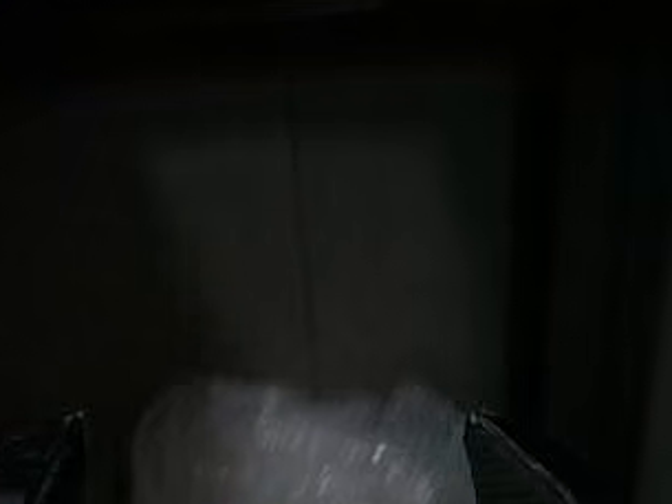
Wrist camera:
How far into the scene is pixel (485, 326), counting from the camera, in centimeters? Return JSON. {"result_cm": 95.7}
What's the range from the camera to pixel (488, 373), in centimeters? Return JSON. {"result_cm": 97.7}
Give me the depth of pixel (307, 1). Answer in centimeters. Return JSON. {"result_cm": 85.9}
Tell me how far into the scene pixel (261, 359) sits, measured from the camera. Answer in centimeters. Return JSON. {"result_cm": 102.9}
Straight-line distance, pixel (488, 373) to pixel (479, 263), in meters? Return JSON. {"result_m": 0.127}
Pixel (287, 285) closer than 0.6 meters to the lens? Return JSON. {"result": false}
